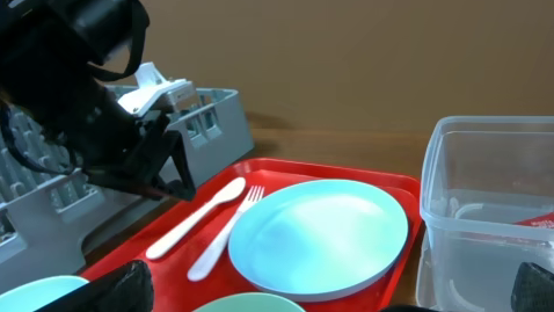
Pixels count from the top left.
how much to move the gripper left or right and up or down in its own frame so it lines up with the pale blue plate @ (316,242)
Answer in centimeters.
1.8 centimeters left; 18.7 centimeters down
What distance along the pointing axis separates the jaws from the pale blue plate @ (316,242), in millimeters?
240 millimeters
